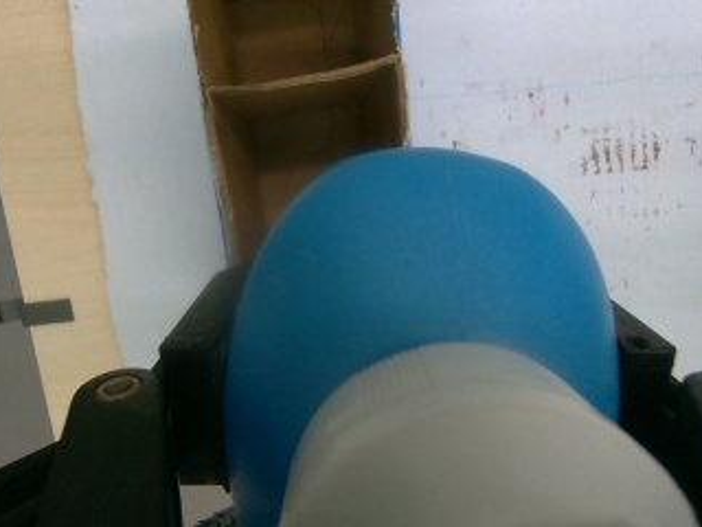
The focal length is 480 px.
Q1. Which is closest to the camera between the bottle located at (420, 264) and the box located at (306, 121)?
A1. bottle

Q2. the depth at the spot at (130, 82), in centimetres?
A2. 39.2

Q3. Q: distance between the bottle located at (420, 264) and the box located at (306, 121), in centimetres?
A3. 34.6

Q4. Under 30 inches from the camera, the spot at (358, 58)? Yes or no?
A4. yes

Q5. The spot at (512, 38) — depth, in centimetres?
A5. 41.0

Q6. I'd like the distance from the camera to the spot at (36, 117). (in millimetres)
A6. 395

